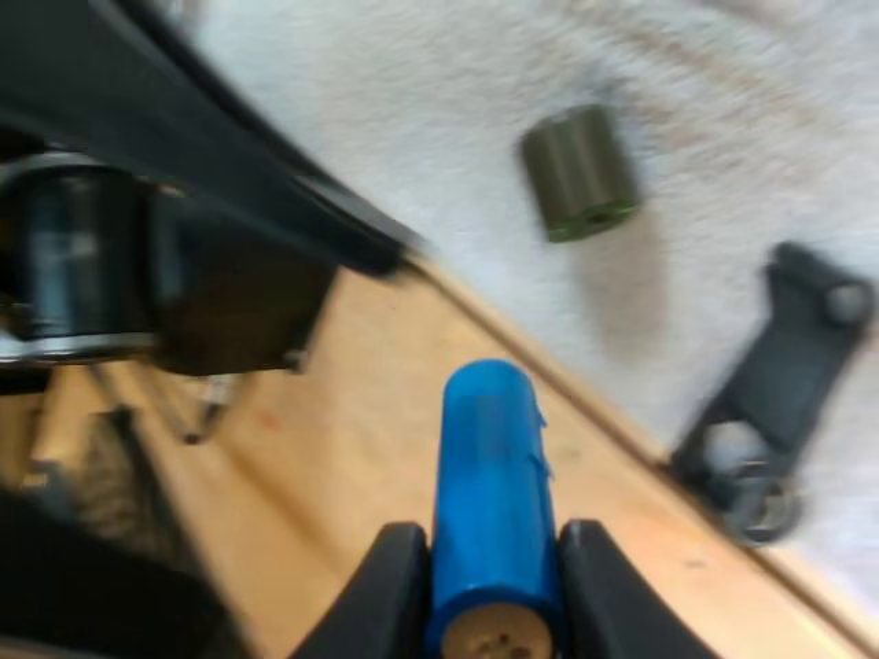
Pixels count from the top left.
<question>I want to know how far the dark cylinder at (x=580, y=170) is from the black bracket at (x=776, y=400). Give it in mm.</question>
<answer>109</answer>
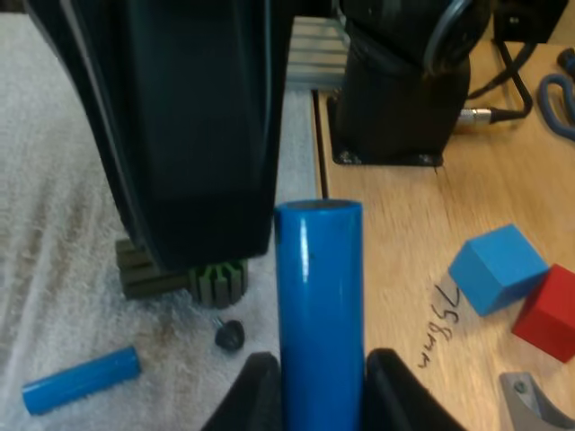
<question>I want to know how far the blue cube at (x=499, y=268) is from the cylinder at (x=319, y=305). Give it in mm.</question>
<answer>300</answer>
